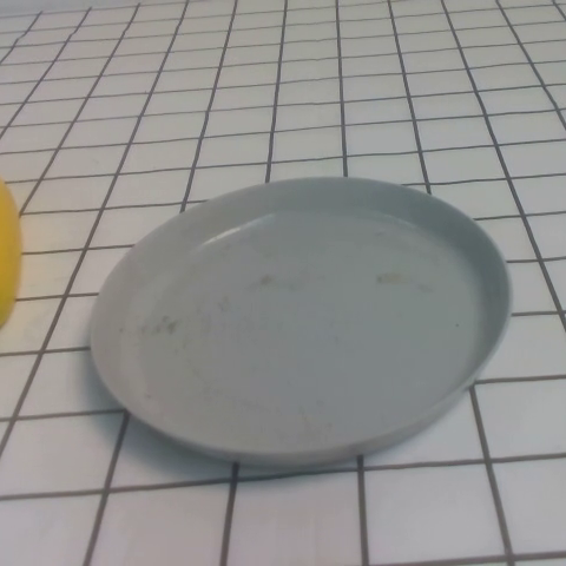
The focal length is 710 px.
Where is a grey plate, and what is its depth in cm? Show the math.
Position in the image: (302, 311)
Edges: (90, 340), (509, 305)
Span in pixels = sqrt((509 - 90)**2 + (340 - 305)**2) = 420 px
True span ~ 18.5 cm
Depth = focal length * true span / span in pixels = 710 * 18.5 / 420 = 31.3 cm
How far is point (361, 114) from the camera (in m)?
0.498
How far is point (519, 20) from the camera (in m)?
0.617
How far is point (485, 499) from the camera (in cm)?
25.6
